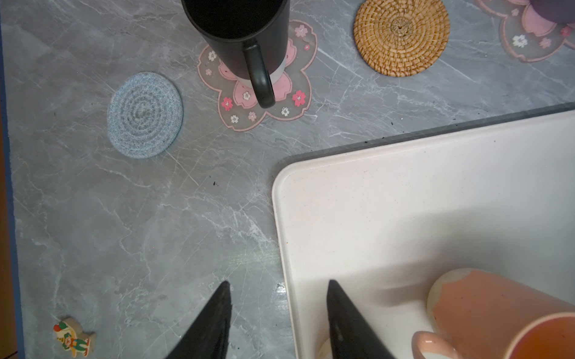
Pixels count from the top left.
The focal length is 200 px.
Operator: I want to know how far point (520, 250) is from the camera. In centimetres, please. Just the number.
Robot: 23.2
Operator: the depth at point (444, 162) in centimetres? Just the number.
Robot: 23.9
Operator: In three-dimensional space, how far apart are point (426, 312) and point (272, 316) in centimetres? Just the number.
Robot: 17.3
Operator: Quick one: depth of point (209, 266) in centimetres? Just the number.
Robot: 25.3
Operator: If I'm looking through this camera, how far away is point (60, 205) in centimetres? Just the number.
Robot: 26.7
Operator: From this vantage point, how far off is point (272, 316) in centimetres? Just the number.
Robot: 24.7
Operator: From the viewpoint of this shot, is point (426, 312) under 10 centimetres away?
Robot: no
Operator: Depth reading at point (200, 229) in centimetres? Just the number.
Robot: 25.5
